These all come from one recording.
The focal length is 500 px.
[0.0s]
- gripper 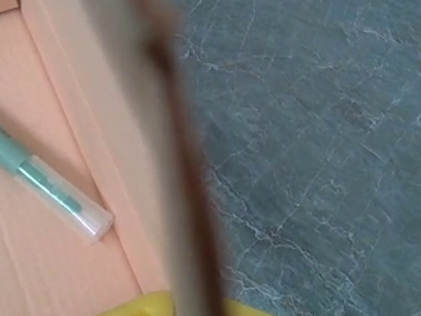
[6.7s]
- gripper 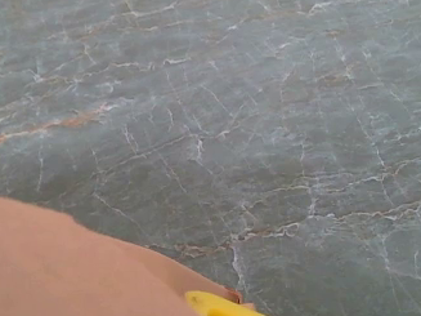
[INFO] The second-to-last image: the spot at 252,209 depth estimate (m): 0.196
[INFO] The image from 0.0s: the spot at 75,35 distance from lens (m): 0.199
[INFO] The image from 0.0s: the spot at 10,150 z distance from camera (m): 0.186
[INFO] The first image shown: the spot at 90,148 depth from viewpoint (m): 0.195
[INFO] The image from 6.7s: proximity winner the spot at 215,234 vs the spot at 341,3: spot at 215,234
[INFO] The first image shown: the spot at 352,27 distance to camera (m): 0.225
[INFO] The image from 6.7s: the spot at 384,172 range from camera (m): 0.212
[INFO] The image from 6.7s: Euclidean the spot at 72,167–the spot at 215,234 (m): 0.084
